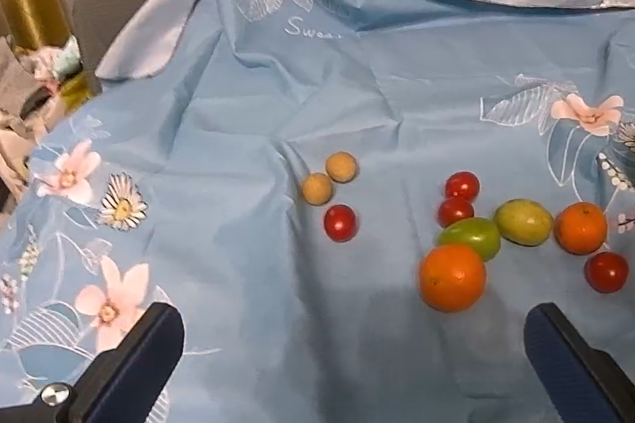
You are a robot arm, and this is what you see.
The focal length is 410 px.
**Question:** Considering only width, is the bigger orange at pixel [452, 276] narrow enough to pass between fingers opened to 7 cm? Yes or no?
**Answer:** yes

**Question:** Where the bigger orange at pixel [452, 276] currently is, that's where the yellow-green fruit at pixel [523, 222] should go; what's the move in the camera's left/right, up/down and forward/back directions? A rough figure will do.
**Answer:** left: 6 cm; down: 3 cm; back: 4 cm

